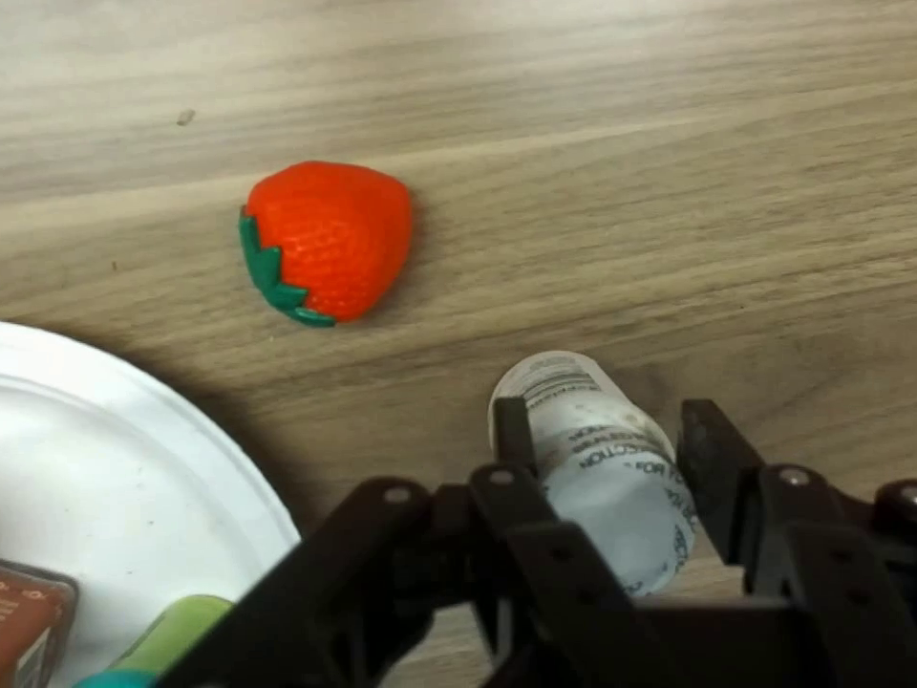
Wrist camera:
If paint floods the photo upward from the bottom, does the orange toy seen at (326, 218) stay clear of it longer than the white bottle seen at (606, 455)?
Answer:
yes
Suppose an object were set at the exact midpoint of the orange toy and the white bottle seen at (606, 455). Would it show up left of the orange toy in the image?
Answer:
no
After rotating the image 180 degrees, is the orange toy on the right or left of the white bottle seen at (606, 455)?
Answer:
right
